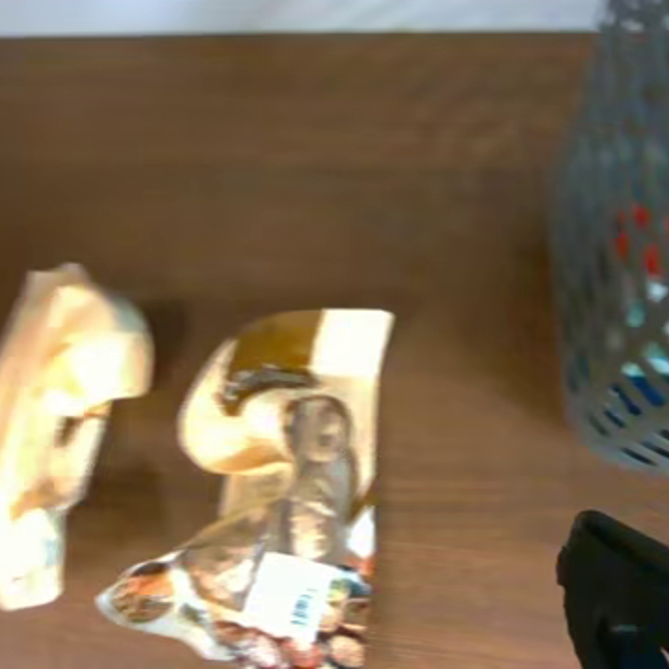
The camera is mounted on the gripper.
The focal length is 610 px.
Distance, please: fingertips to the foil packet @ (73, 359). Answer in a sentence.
The distance from the fingertips to the foil packet @ (73, 359) is 30.3 cm.

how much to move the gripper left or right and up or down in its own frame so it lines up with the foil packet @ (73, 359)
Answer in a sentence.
The sideways and vertical offset from the gripper's axis to the foil packet @ (73, 359) is 11.8 cm to the left and 10.6 cm down.

